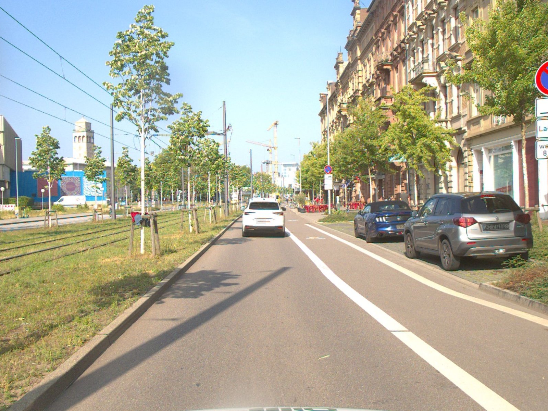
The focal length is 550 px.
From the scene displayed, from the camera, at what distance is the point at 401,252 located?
15.3 metres

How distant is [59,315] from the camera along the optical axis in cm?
703

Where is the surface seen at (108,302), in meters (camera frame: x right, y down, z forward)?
(-2.34, 1.31, 7.79)

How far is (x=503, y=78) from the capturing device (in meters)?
14.0

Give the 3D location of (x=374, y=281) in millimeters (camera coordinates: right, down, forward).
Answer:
(1914, 1373, 10597)

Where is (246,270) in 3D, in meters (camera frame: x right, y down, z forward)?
(-0.58, 1.32, 11.76)

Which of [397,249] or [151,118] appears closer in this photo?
[151,118]

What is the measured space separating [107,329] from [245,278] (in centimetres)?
471

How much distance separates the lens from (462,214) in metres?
11.6

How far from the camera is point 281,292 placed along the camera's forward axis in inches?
366

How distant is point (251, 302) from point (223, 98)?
4200 centimetres

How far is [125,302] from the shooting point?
25.3 ft

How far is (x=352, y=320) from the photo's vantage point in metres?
7.24

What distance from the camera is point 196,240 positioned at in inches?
716

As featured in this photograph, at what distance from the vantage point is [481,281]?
1023cm

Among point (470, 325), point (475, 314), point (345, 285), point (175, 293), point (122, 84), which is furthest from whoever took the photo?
point (122, 84)

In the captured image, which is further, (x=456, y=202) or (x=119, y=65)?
(x=119, y=65)

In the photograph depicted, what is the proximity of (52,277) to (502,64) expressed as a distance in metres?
11.9

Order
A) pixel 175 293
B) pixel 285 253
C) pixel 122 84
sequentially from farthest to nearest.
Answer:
pixel 285 253, pixel 122 84, pixel 175 293

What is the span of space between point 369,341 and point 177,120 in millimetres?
19035

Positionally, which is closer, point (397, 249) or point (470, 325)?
point (470, 325)

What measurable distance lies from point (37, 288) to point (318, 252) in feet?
26.5

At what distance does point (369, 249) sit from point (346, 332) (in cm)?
1009
